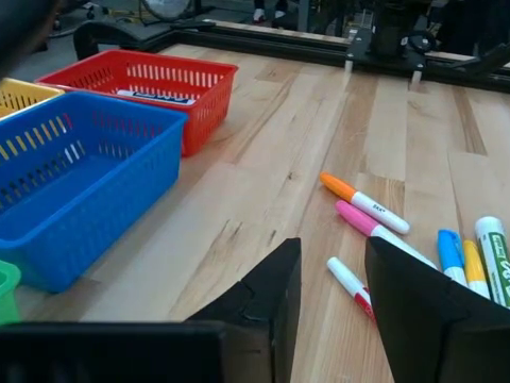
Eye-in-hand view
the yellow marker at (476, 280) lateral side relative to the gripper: right
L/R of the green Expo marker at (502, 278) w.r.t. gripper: right
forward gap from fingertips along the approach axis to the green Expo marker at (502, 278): 8.6 cm
